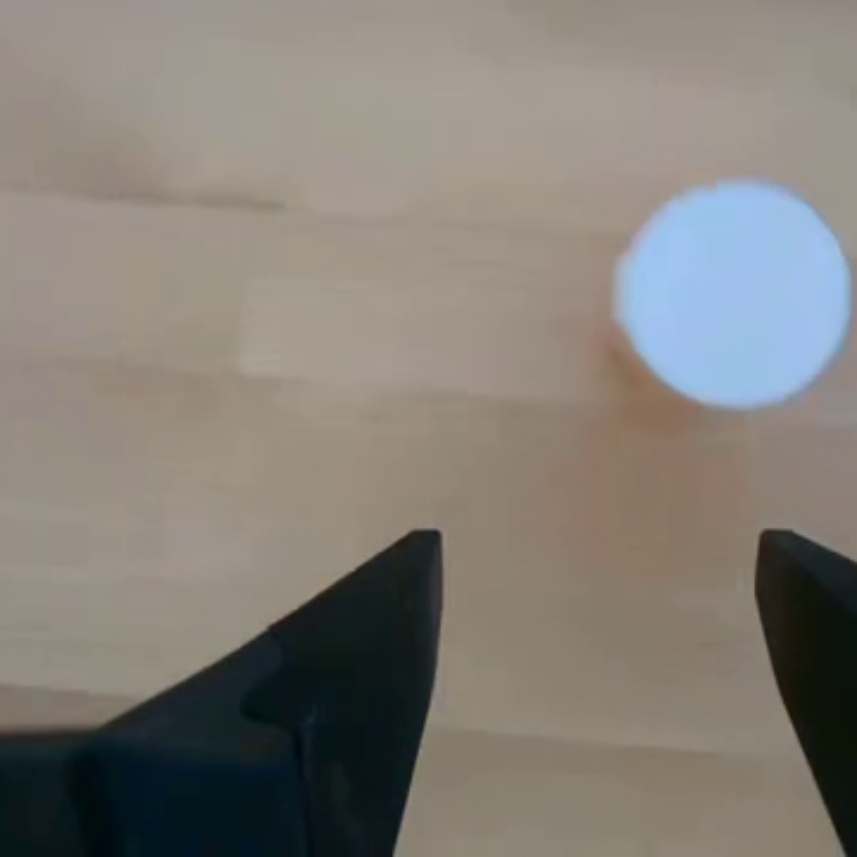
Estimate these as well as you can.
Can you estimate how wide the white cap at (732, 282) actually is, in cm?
4.4
